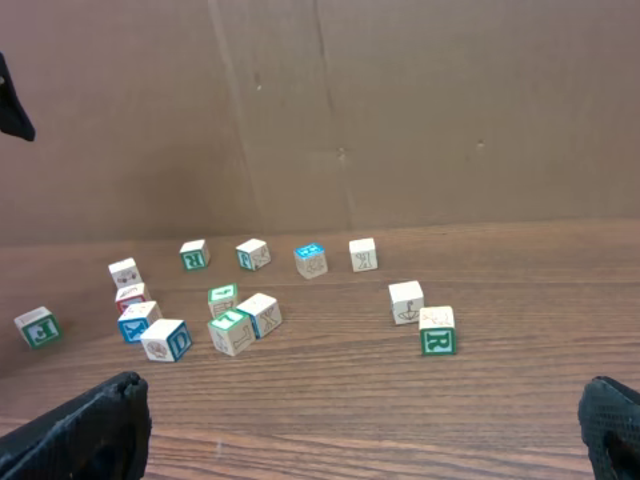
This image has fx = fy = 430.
Q1. Sweeping your eyes left to right across the picture, which one do you see second, the small white-sided wooden cube at pixel (407,294) or the blue-marked cube at pixel (140,315)?
A1. the small white-sided wooden cube

Q2. A box must be placed so both the blue-marked cube at pixel (140,315) and the small white-sided wooden cube at pixel (407,294) are to its right in the image. Which one should it sit just beside, the small white-sided wooden cube at pixel (407,294) or the blue-marked cube at pixel (140,315)?
A2. the blue-marked cube

